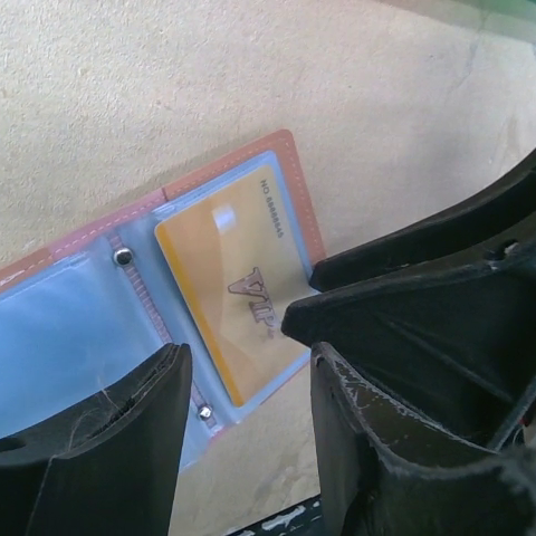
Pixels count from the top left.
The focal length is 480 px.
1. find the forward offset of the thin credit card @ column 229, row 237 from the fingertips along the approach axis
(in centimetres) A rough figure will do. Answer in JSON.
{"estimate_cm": 5}
